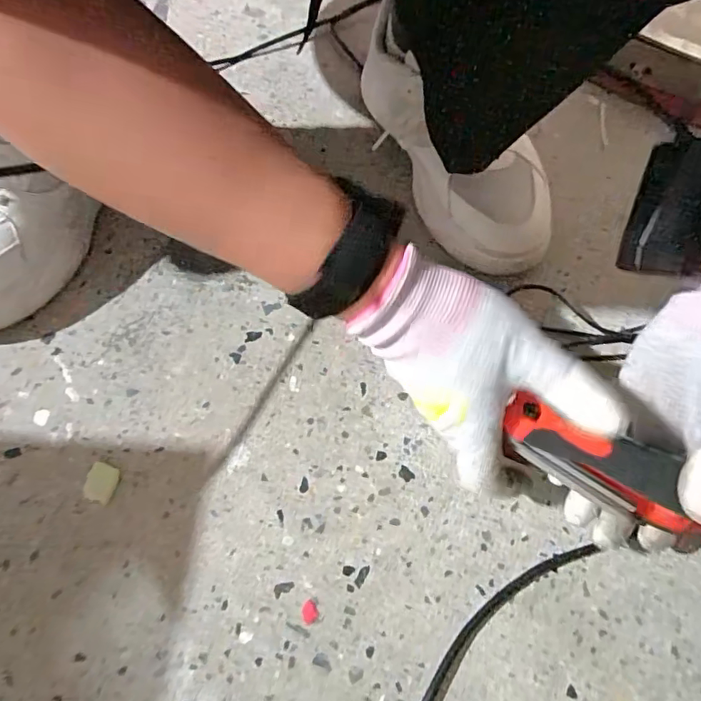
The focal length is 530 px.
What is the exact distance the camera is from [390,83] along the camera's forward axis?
0.410 m

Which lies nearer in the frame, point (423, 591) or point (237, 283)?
point (423, 591)

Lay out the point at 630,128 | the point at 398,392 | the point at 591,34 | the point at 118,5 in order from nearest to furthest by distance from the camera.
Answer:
1. the point at 118,5
2. the point at 591,34
3. the point at 398,392
4. the point at 630,128

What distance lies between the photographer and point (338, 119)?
1.681 feet

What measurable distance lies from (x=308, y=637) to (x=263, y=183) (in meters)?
0.249

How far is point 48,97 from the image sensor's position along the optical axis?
7.66 inches

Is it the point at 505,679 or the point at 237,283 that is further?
the point at 237,283

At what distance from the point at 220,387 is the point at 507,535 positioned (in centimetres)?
21.3

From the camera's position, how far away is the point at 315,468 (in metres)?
0.349

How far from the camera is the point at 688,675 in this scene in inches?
11.92

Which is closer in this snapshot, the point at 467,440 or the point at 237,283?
the point at 467,440

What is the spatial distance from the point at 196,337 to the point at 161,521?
0.425ft

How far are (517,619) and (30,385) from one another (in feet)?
1.145

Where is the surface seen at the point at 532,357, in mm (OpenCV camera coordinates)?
(88, 3, 253)

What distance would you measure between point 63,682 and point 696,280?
40.1 centimetres

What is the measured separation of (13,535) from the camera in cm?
32.4

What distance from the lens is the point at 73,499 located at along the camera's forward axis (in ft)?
1.095

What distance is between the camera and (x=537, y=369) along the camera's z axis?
254 mm

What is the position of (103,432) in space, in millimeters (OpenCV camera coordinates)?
(-164, 55, 354)

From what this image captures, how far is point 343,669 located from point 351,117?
0.457m

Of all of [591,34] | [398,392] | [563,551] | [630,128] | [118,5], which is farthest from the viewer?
[630,128]

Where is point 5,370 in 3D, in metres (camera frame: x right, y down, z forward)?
(-0.241, 0.014, 0.370)

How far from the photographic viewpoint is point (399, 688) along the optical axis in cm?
29.6
